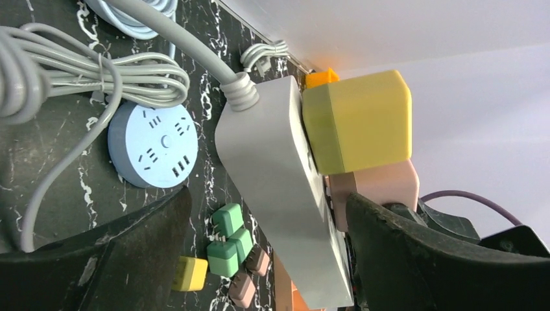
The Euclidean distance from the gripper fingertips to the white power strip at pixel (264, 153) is 47 mm.
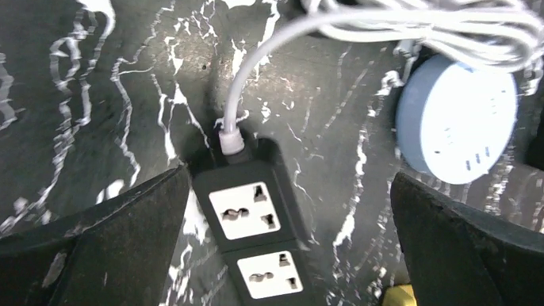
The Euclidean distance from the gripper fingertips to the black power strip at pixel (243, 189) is 51 mm.
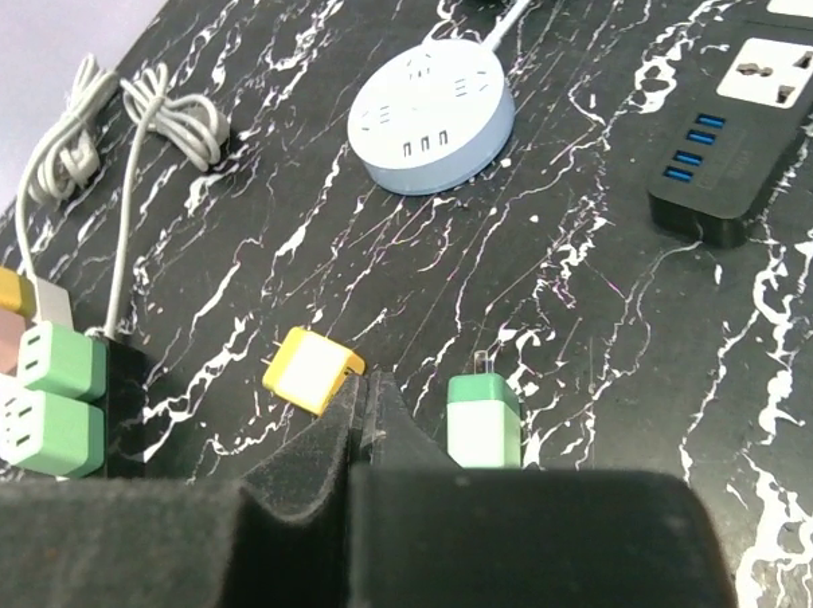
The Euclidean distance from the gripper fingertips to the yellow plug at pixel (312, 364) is 184 mm.
